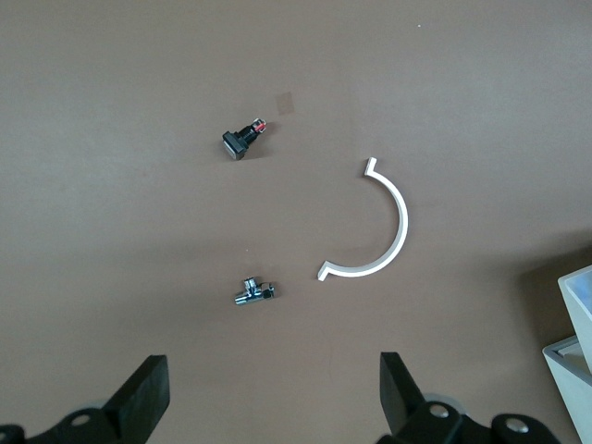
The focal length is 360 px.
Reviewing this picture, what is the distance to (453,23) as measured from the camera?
496mm

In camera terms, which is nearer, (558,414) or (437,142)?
(437,142)

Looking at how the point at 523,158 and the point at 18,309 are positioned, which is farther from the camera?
the point at 18,309

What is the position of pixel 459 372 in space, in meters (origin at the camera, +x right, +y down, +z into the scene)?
(0.256, 0.233, 0.568)

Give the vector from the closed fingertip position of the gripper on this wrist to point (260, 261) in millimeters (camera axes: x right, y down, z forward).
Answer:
(-49, -8, 387)

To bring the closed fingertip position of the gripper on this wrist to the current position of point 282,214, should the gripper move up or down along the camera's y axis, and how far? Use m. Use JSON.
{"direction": "up", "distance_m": 0.080}

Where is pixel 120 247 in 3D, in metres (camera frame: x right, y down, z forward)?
(-0.278, 0.033, 0.556)

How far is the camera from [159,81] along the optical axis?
1.702 feet

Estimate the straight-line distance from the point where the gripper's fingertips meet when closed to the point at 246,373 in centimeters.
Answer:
45.7

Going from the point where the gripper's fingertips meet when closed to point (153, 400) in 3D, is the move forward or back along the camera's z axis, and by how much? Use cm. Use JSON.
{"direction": "back", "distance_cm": 2.9}

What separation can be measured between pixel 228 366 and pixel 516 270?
0.47 meters

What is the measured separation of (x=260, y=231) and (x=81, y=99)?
329 millimetres

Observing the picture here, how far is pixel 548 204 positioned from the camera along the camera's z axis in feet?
1.73

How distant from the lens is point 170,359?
1.900 feet

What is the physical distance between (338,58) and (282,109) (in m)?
0.11

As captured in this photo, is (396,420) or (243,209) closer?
(396,420)

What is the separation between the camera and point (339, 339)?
56.6cm

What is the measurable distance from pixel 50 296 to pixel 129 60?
38.9 cm

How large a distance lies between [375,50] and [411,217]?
246 millimetres

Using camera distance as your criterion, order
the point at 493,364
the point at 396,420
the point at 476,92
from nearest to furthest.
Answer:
the point at 396,420 → the point at 476,92 → the point at 493,364

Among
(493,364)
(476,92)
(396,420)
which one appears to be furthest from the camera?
(493,364)

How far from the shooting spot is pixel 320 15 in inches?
19.67

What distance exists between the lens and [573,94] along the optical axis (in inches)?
19.84

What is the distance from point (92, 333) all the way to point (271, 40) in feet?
1.75

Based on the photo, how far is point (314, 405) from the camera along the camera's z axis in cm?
58.4

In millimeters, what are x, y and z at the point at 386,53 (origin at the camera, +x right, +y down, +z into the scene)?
(124, -245, 504)

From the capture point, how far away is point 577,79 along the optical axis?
0.50 m
